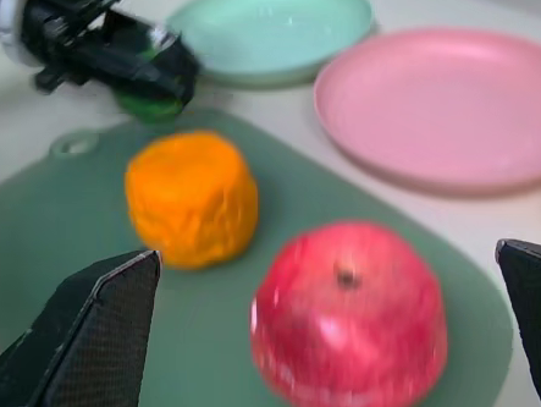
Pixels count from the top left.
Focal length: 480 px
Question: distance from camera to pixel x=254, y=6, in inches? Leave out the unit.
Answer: 20.3

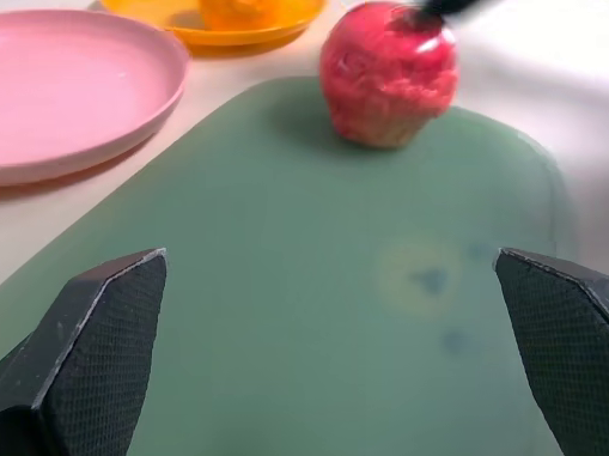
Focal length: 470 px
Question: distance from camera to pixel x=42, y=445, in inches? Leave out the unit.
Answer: 2.2

